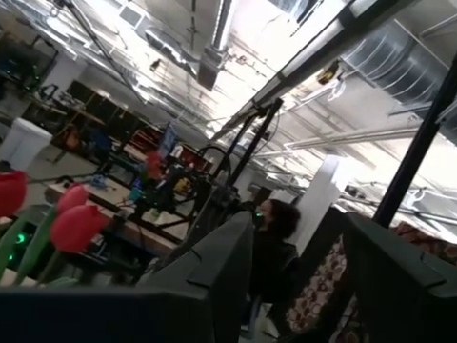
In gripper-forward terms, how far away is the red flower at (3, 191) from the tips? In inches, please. I'd say 6.1 in.
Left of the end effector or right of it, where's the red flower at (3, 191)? Left, no doubt.
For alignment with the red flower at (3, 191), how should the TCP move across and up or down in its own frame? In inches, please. Move the gripper 9.9 in left and 2.1 in down.
